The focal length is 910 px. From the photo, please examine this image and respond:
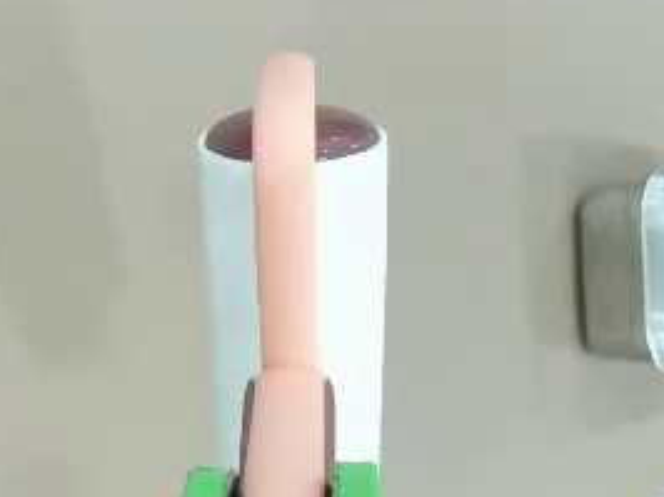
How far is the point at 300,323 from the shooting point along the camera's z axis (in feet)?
0.551

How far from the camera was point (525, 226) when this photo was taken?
0.537 m

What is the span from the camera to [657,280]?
649 millimetres

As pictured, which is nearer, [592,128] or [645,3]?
[592,128]

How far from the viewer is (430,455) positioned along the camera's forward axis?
1.543 feet

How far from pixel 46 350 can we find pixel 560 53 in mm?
394

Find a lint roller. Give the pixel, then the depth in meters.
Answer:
(293,250), 0.166 meters

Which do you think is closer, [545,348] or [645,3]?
[545,348]

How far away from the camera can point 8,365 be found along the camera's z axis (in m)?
0.317

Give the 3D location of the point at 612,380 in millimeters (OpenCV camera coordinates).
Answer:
(194, 90, 601)

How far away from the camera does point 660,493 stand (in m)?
0.653

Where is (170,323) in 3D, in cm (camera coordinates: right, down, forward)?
(-6.6, 3.1, 36.7)

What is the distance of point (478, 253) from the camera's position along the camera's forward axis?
0.503 m

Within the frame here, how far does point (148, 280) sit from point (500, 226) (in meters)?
0.236

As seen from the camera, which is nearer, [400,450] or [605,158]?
[400,450]

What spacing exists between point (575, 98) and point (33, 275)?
0.392 m

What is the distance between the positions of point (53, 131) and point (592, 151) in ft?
1.267

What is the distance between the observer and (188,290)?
14.67 inches
